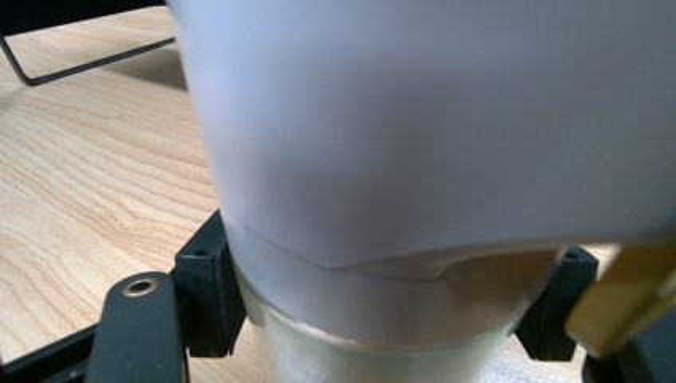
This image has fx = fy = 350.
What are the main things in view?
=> Pale rounded object, black gripper parts, yellowish piece, thin dark bar, wood-grain surface
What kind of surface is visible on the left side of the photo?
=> Light wood-grain tabletop
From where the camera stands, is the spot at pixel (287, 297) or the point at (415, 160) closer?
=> The point at (415, 160)
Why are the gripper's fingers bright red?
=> They aren't red; the gripper's fingers are black.
